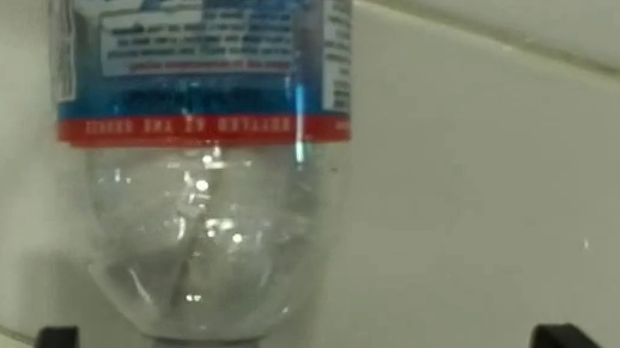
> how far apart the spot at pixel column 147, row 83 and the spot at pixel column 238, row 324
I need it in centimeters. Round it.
They're about 6 centimeters apart.
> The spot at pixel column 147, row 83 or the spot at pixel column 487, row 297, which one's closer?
That's the spot at pixel column 147, row 83.
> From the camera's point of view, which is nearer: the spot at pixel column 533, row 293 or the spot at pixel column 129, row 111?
The spot at pixel column 129, row 111 is nearer.
